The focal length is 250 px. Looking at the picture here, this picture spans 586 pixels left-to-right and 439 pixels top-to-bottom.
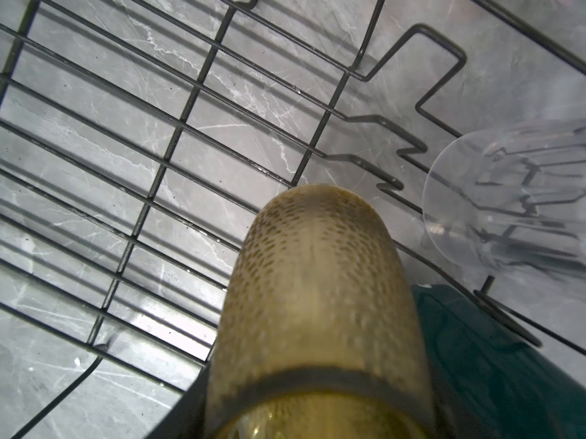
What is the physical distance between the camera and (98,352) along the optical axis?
0.623ft

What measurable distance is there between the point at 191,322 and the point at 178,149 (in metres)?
0.119

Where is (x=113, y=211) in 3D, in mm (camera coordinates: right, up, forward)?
(-125, 6, 187)

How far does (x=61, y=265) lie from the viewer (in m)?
0.195

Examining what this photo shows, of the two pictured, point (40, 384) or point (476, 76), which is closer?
point (476, 76)

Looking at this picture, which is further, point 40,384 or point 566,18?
point 40,384

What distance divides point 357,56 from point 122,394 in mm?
293

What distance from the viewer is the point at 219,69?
0.172 meters

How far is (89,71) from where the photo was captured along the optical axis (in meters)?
0.178

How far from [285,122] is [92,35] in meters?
0.138

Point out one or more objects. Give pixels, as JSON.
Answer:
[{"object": "clear glass", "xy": [520, 212]}, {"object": "olive glass tumbler", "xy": [314, 284]}]

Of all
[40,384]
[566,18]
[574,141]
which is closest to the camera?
[574,141]

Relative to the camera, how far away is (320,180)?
0.175 meters

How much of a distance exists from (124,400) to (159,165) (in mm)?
170

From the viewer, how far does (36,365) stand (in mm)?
208

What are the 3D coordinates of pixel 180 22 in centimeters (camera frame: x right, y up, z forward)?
(-7.5, 12.4, 17.0)

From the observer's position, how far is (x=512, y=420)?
71 mm

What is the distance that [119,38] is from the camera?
17.5cm
